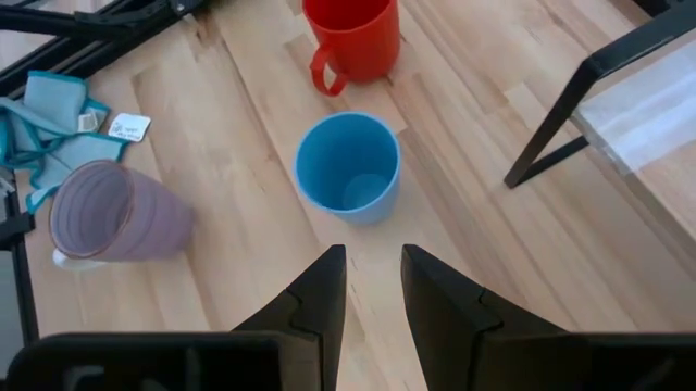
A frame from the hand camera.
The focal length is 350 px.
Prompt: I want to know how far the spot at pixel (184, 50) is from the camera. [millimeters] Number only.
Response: 461

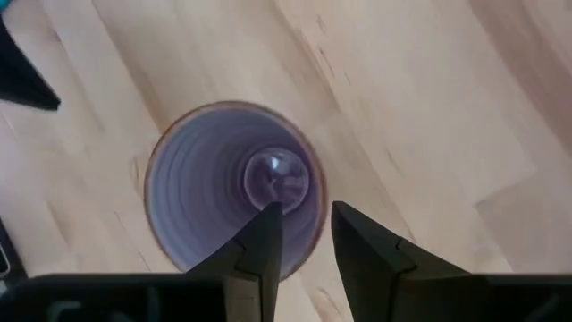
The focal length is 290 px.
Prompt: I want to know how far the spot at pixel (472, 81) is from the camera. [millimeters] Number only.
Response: 202

